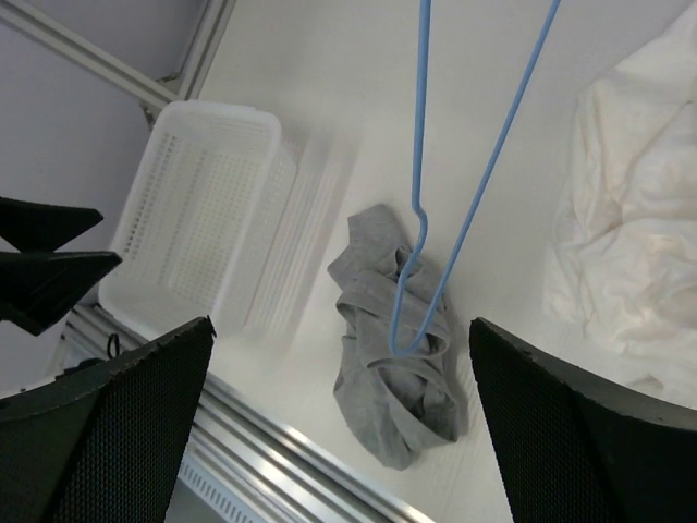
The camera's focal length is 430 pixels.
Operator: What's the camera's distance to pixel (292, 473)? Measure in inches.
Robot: Roughly 22.5 in.
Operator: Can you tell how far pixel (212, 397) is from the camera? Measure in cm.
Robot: Roughly 66.1 cm.
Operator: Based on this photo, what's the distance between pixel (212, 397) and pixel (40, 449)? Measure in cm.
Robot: Roughly 63.9 cm.
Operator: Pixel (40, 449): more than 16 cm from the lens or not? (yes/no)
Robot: No.
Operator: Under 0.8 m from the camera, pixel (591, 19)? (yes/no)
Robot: Yes.
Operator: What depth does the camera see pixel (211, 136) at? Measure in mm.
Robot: Roughly 706 mm.
